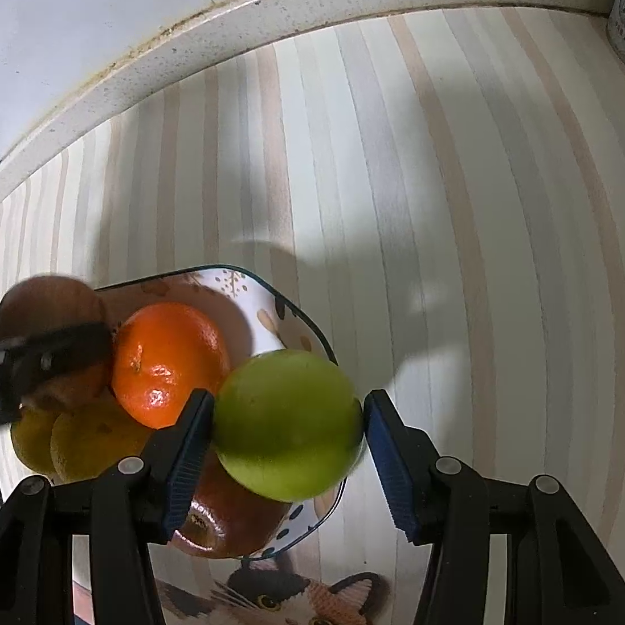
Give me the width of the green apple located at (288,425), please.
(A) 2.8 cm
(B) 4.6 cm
B
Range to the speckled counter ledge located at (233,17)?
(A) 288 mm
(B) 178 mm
B
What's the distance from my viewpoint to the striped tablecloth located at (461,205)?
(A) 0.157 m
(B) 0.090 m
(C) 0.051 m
A
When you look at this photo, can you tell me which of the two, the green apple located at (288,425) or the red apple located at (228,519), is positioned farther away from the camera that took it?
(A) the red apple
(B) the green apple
A
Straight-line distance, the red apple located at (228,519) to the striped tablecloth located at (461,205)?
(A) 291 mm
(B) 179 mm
B
